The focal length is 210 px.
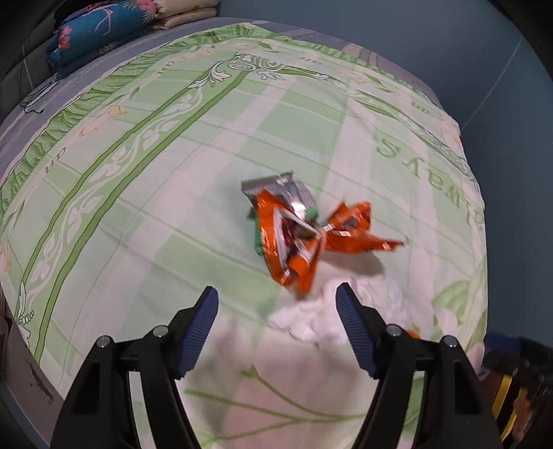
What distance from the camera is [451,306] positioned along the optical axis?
215 millimetres

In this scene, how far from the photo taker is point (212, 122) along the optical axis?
0.946ft

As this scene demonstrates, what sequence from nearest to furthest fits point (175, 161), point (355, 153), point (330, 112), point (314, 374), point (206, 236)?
point (314, 374), point (206, 236), point (175, 161), point (355, 153), point (330, 112)

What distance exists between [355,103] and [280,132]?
0.216m

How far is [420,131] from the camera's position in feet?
1.282

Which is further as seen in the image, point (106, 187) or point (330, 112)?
point (330, 112)

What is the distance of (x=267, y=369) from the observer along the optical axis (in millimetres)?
159

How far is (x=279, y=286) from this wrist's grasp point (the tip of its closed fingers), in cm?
6.7

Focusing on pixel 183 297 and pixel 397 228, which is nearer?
pixel 183 297

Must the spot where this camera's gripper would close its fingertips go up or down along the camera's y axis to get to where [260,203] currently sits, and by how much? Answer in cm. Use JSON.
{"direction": "up", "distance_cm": 6.2}

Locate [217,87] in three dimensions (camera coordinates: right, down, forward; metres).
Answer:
(-0.116, -0.291, 0.335)

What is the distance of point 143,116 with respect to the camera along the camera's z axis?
0.280m

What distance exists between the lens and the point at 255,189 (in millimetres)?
188

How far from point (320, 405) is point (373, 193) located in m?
0.268

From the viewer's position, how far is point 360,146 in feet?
1.024

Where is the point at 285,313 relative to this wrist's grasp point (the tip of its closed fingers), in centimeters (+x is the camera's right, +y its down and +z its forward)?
(0.7, 3.0, 3.6)

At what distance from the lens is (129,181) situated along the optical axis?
0.720 feet

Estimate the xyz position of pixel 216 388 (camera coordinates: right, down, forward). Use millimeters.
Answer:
(-52, 132, 143)

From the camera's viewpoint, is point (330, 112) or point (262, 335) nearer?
point (262, 335)

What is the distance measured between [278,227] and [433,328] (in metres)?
0.235

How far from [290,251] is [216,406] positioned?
0.158m

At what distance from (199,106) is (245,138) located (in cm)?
12.5

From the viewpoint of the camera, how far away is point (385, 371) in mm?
54

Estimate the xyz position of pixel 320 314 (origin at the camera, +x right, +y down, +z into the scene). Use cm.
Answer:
(3.7, 6.8, 17.2)

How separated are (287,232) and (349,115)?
0.306 m

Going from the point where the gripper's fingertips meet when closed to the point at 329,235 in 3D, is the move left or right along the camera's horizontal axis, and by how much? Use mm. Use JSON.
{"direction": "right", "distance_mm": 46}

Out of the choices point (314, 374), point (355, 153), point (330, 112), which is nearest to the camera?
point (314, 374)
